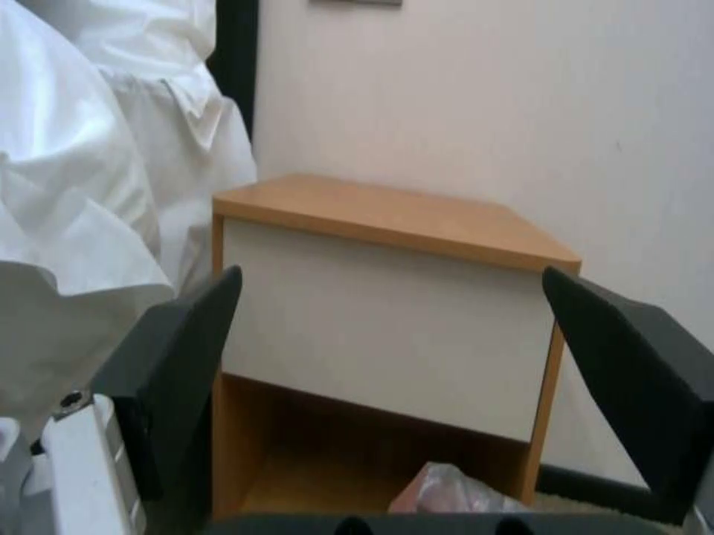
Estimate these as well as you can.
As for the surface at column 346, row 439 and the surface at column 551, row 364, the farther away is the surface at column 346, row 439.
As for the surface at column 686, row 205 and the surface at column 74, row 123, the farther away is the surface at column 686, row 205.
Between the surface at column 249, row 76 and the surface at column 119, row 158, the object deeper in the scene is the surface at column 249, row 76.
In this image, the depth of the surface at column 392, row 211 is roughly forty-six centimetres.
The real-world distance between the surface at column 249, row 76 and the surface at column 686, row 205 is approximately eighty centimetres.
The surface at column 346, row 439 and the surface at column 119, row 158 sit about sixty centimetres from each other.
